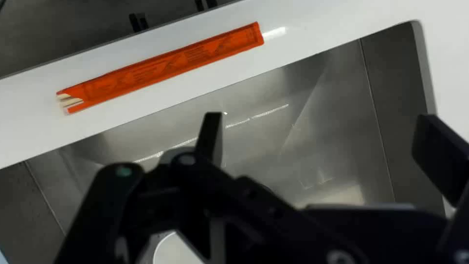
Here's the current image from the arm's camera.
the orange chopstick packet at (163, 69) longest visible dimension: 0.222 m
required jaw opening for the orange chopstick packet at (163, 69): 0.026 m
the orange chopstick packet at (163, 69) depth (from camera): 0.377 m
